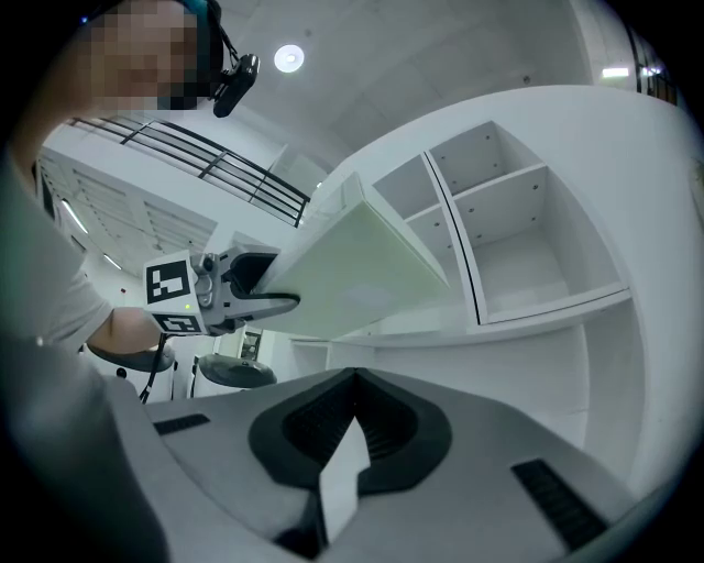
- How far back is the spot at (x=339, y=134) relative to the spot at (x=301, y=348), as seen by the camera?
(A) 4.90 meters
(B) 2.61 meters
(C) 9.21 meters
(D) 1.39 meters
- B
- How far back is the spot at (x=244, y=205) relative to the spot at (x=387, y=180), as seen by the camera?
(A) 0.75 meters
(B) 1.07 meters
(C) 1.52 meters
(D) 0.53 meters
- B
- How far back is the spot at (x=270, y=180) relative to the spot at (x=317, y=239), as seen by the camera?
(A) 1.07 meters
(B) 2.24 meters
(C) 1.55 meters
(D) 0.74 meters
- B
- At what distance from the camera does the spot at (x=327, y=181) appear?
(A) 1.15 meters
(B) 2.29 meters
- B
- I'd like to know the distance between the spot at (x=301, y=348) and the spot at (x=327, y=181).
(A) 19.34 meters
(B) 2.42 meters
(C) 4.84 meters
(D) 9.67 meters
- B
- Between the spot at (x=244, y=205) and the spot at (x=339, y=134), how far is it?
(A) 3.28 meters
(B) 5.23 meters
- A
